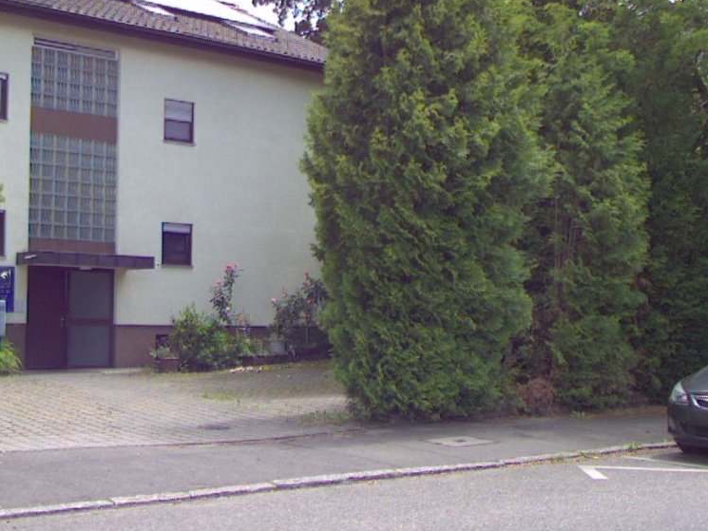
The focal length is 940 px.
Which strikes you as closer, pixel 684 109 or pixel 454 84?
pixel 454 84

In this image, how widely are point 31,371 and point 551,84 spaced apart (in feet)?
33.0

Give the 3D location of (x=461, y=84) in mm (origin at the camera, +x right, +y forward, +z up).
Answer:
(1302, 12553, 2220)

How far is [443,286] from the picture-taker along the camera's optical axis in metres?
12.6

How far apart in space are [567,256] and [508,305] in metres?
2.07

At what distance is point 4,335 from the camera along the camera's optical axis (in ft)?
59.8

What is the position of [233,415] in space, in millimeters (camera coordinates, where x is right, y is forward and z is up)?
(-1646, 12698, -1968)

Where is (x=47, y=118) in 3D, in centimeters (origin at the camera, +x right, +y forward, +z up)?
(-649, 1931, 306)

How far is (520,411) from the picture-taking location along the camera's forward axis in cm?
1382

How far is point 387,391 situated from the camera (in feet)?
40.3

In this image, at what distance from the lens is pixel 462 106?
1290 centimetres

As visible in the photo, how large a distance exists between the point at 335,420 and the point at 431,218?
2769 millimetres

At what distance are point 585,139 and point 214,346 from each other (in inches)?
382

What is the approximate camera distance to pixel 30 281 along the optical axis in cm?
1910

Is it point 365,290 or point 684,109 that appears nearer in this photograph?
point 365,290

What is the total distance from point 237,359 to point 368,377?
873 centimetres

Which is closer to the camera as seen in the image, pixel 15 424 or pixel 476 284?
pixel 15 424

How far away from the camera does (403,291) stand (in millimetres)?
12447

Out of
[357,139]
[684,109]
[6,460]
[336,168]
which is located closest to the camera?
[6,460]

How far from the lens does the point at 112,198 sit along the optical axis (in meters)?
20.3

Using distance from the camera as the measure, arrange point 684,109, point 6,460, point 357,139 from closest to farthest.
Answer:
point 6,460
point 357,139
point 684,109

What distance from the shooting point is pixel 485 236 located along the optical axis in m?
13.2

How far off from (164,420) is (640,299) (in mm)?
7743
